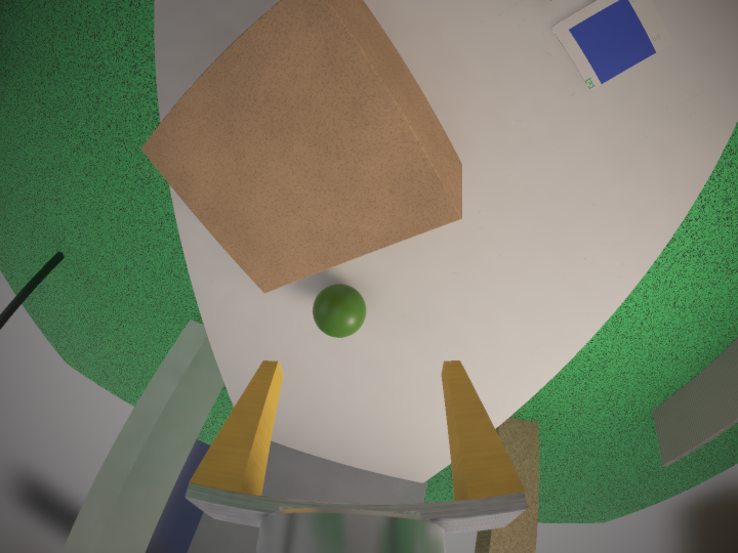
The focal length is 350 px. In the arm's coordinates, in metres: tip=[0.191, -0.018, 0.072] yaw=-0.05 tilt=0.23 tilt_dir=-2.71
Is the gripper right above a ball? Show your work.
Ball: pixel (339, 310)
Going straight down, the gripper lands at: (398, 235)
Offset right in the image ~ -0.062 m
Offset up in the image ~ -0.122 m
Image right, in the arm's axes = (cos(yaw), sin(yaw)) = (cos(-0.05), sin(-0.05)) = (0.999, -0.050)
Image up, in the arm's axes = (-sin(yaw), cos(yaw)) = (0.050, 0.999)
Move = offset right * image right + offset up * image up = -0.062 * (0.999, -0.050) + (-0.122) * (0.050, 0.999) = (-0.068, -0.119) m
Goal = tip + move = (0.191, -0.018) + (-0.068, -0.119) = (0.123, -0.137) m
Length of the move = sqrt((-0.068)**2 + (-0.119)**2) = 0.137 m
Lined up (within 0.02 m)? 0.137 >= 0.02, so no
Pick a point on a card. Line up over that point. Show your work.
Card: pixel (612, 37)
Going straight down, the gripper lands at: (398, 235)
Offset right in the image ~ 0.139 m
Offset up in the image ~ 0.136 m
Image right, in the arm's axes = (cos(yaw), sin(yaw)) = (cos(-0.05), sin(-0.05)) = (0.999, -0.050)
Image up, in the arm's axes = (-sin(yaw), cos(yaw)) = (0.050, 0.999)
Move = offset right * image right + offset up * image up = 0.139 * (0.999, -0.050) + 0.136 * (0.050, 0.999) = (0.146, 0.129) m
Goal = tip + move = (0.191, -0.018) + (0.146, 0.129) = (0.337, 0.111) m
Length of the move = sqrt(0.146**2 + 0.129**2) = 0.195 m
Lined up to begin with (within 0.02 m)? 0.195 >= 0.02, so no
